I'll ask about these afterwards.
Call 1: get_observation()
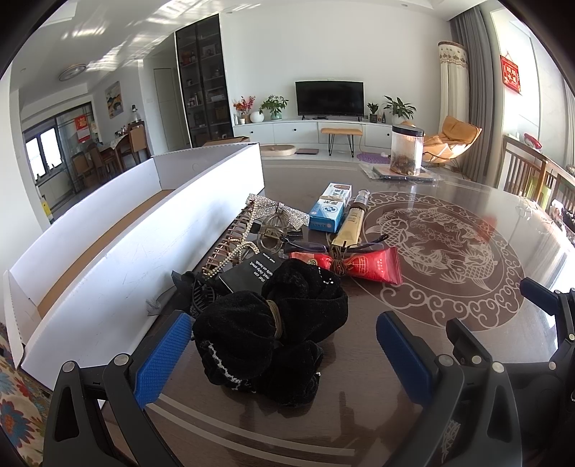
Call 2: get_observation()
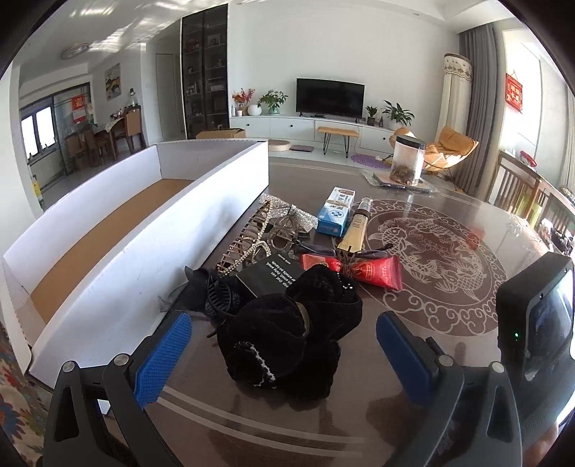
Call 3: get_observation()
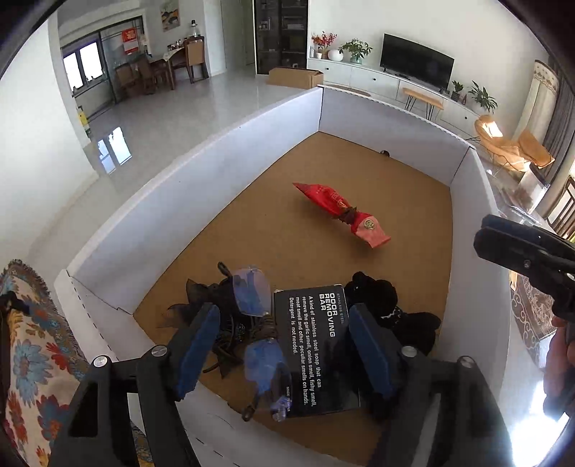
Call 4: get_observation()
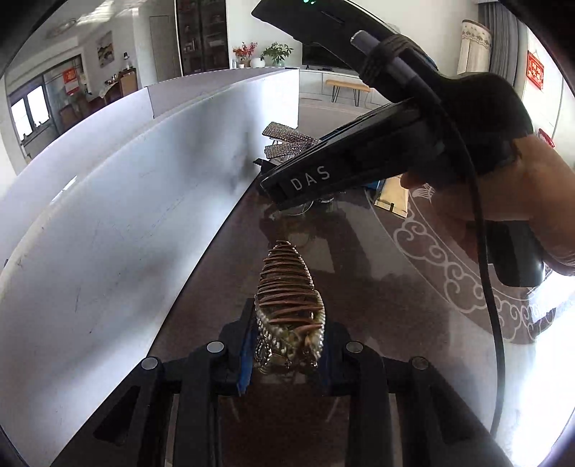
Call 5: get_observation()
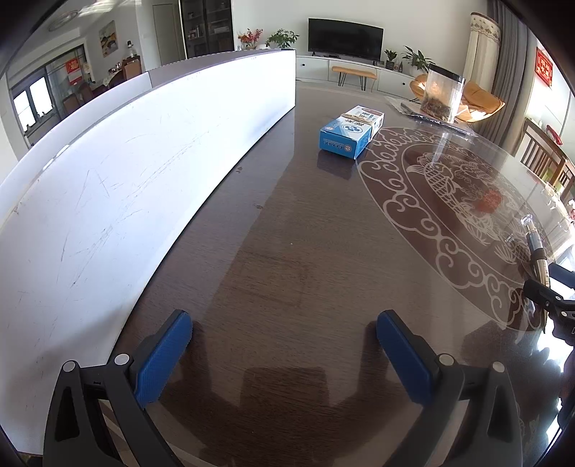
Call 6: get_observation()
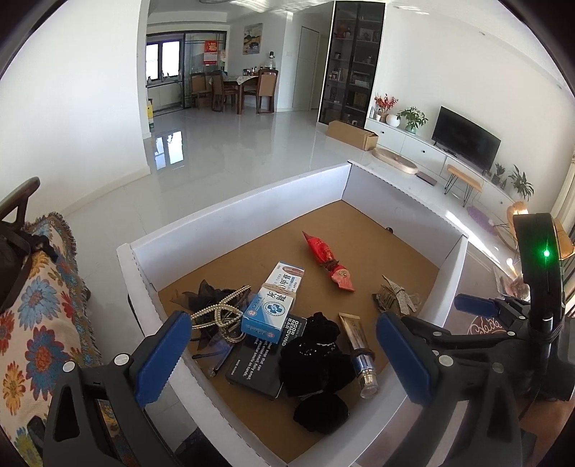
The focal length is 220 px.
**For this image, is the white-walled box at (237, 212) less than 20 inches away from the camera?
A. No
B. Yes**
B

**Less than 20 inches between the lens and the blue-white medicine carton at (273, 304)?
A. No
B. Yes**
B

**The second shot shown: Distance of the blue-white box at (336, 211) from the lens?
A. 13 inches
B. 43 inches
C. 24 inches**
A

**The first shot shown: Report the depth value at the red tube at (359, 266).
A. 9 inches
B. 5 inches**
A

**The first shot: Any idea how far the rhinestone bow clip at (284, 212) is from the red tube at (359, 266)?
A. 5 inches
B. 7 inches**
A

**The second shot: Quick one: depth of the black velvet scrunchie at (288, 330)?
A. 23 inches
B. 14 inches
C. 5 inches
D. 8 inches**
C

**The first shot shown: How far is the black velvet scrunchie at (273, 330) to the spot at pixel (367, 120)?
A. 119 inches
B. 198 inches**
A

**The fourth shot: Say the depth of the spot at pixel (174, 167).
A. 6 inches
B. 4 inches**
B

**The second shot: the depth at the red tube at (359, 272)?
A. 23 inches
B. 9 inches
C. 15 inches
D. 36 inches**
B

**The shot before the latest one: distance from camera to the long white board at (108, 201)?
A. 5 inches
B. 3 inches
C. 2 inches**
B

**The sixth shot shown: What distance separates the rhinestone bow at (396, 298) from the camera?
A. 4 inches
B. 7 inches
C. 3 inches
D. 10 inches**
D

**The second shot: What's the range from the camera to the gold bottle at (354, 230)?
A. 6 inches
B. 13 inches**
B

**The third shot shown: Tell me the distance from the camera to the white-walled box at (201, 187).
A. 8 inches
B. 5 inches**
A

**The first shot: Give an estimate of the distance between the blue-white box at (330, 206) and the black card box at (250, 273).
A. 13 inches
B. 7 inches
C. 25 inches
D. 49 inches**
B

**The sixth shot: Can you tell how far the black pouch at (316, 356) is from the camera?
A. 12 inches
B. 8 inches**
B

